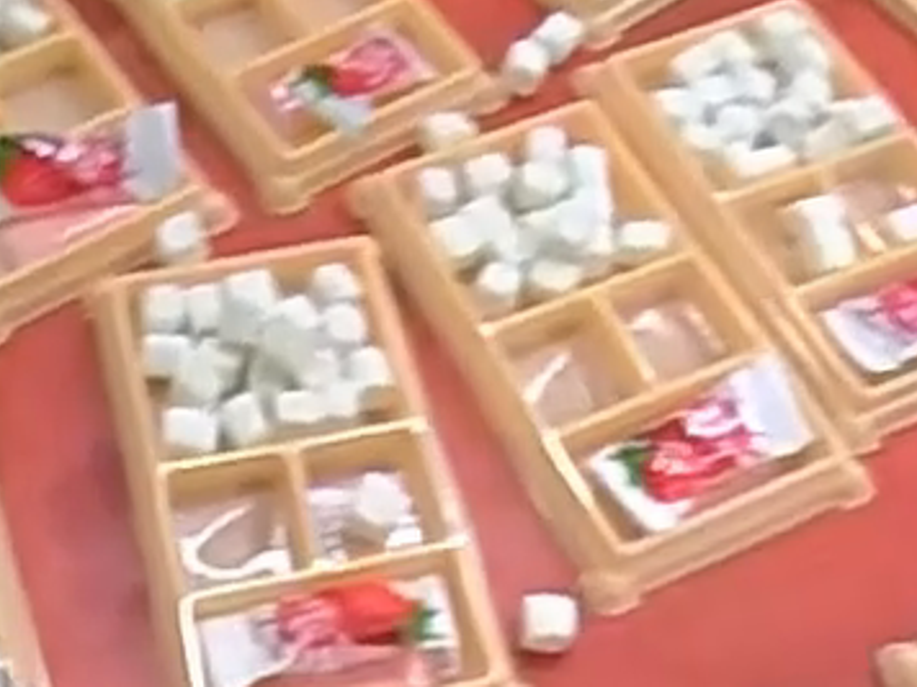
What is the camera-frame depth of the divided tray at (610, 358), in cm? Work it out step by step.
Edges: (487, 131), (740, 552)
Physical size parallel to the image plane ≈ 13.0 cm
Apparent size = √((740 − 487)² + (552 − 131)²) = 491 px
Focal length ≈ 1680 px
Depth = focal length × physical size ÷ apparent size = 1680 × 13.0 ÷ 491 = 44.5 cm
